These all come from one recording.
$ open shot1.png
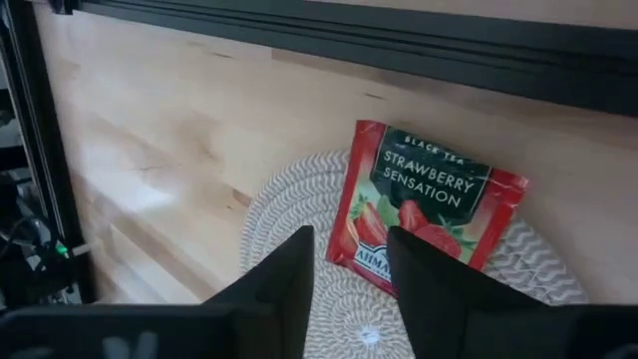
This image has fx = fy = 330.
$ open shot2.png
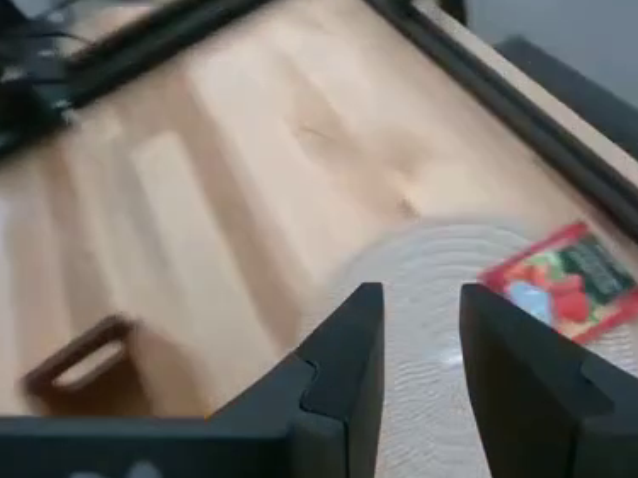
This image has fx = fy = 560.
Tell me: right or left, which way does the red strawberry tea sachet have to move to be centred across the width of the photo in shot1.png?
left
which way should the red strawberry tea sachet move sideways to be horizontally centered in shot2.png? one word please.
left
